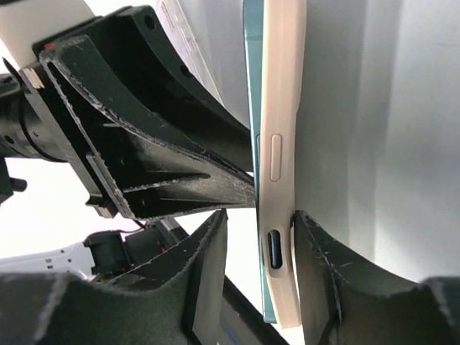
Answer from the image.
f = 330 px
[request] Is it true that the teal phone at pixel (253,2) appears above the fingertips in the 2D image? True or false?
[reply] true
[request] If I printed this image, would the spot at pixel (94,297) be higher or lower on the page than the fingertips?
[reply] lower
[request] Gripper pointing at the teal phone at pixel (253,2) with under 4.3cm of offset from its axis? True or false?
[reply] false
